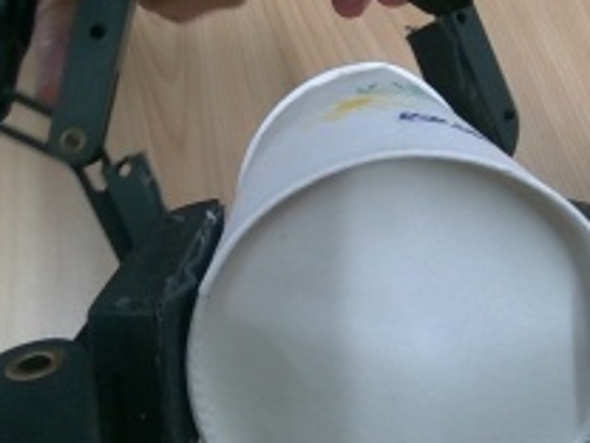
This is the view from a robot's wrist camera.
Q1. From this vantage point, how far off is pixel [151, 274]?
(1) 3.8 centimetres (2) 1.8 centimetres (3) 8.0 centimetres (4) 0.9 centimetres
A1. 3

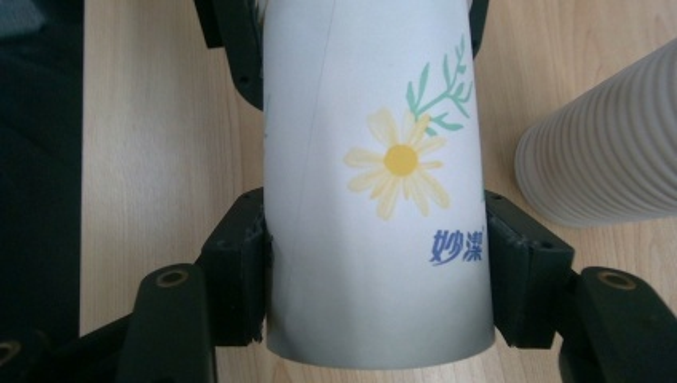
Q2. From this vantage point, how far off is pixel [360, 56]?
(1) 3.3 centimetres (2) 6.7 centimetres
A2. 2

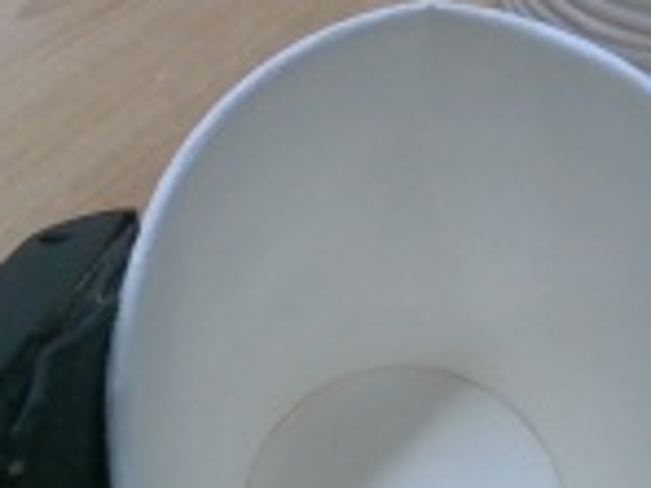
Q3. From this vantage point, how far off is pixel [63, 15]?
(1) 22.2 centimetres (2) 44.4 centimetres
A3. 1

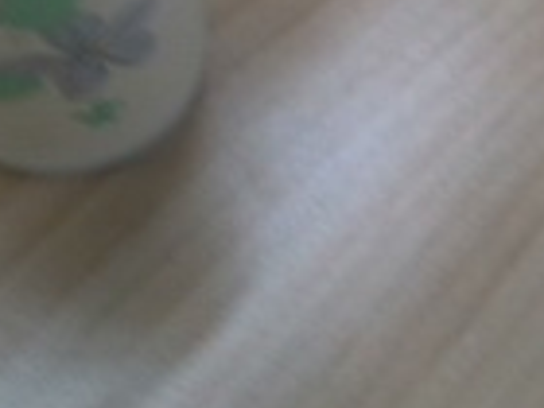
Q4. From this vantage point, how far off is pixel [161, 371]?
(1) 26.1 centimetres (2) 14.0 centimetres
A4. 2

